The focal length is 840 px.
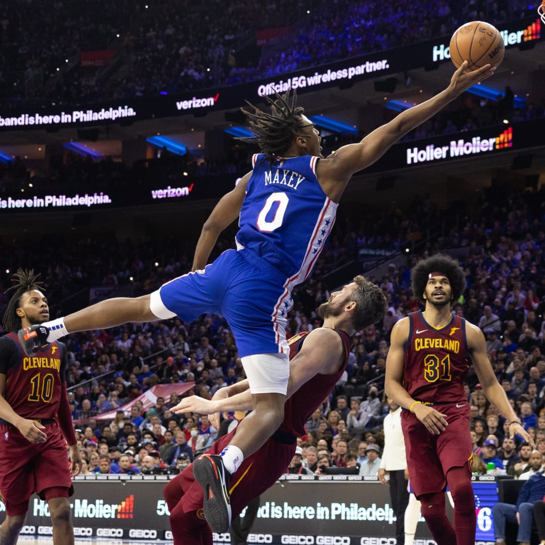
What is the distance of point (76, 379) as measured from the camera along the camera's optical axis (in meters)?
24.6

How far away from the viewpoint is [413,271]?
7.38m

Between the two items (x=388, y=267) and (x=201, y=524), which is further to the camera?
(x=388, y=267)

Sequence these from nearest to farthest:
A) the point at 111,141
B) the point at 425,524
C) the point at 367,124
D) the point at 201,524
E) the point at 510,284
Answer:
1. the point at 201,524
2. the point at 425,524
3. the point at 510,284
4. the point at 367,124
5. the point at 111,141

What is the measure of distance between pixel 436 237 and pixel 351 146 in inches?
851

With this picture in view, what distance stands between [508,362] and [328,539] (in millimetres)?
6474

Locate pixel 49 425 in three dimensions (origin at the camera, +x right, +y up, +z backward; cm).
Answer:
(-177, -122, -667)

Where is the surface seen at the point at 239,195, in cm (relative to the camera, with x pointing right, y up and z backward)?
(-22, 50, -548)

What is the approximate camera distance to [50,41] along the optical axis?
118 ft

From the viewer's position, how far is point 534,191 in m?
26.3

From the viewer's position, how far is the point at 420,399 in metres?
6.70

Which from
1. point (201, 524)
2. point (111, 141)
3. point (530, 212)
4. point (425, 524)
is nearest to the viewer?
point (201, 524)

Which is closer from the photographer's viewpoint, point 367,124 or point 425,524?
point 425,524

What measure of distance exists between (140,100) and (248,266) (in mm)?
27064

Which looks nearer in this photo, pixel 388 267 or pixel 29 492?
pixel 29 492

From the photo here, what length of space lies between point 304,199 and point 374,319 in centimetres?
109

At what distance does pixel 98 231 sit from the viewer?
36312mm

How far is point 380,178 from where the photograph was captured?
29.0 metres

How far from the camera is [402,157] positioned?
2575 centimetres

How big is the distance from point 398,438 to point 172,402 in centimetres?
832

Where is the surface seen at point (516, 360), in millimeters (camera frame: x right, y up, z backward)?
(4451, -1611, -15344)

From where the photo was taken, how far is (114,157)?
123 feet

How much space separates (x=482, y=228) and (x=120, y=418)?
38.8 ft
